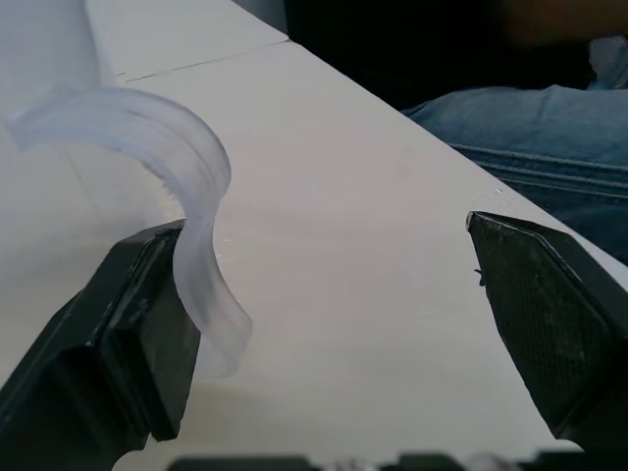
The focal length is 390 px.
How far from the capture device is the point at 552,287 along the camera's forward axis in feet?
0.217

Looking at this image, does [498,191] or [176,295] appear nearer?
[176,295]

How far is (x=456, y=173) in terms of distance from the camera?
0.615 feet

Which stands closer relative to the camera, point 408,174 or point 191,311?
point 191,311

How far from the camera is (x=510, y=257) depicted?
8.0 cm

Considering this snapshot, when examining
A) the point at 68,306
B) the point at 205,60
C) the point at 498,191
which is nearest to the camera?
the point at 68,306

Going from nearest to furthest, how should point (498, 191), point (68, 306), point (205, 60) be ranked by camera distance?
point (68, 306)
point (498, 191)
point (205, 60)

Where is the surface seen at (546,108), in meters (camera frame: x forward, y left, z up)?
(0.363, -0.223, 0.119)

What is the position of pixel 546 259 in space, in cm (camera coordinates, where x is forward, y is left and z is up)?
(6.8, -4.2, -0.5)

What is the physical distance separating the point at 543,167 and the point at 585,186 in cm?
3.9

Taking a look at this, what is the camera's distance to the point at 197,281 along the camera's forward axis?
0.076 meters

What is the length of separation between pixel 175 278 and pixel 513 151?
379mm

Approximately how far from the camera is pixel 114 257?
2.67 inches

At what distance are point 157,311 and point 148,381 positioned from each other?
0.037ft

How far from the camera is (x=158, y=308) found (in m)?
0.066

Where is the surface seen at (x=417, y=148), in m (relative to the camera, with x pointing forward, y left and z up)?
(0.203, -0.055, 0.045)

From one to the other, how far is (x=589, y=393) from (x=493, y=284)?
31 mm

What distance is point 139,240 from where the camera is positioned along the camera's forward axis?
0.233 ft

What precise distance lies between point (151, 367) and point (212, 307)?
0.76 inches

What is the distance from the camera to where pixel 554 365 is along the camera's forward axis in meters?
0.068

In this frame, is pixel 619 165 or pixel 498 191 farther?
pixel 619 165

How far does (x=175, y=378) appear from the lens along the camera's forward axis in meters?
0.070

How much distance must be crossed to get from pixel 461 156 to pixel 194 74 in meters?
0.185
